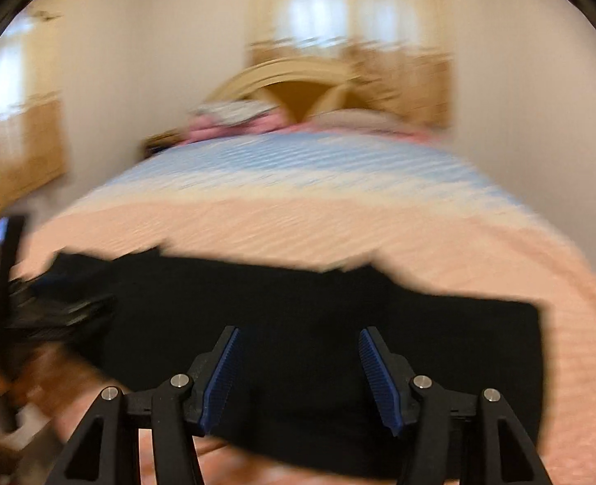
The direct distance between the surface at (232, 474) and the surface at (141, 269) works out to 10 inches.
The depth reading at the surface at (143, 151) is 63 inches.
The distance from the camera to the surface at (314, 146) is 35 inches.
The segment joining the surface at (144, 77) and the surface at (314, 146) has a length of 78 inches.
